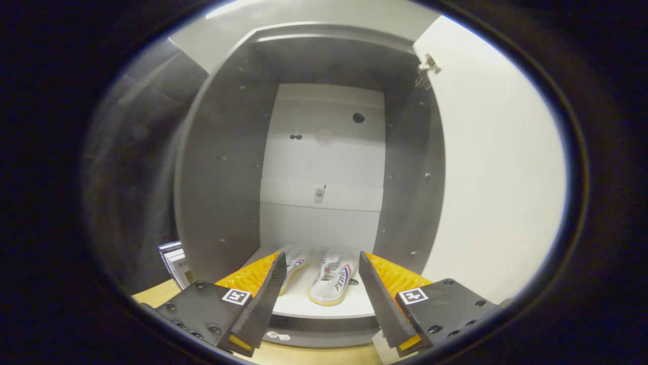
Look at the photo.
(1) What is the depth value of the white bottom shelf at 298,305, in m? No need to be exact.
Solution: 0.20 meters.
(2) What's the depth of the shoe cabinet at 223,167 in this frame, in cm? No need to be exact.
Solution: 24 centimeters.
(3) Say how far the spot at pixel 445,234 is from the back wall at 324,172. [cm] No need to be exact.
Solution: 34 centimeters.
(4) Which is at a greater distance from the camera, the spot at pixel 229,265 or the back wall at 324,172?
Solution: The back wall at 324,172.
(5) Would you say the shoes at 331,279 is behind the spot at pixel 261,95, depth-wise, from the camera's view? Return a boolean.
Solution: False
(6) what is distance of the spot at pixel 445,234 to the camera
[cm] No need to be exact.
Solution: 17 centimeters.
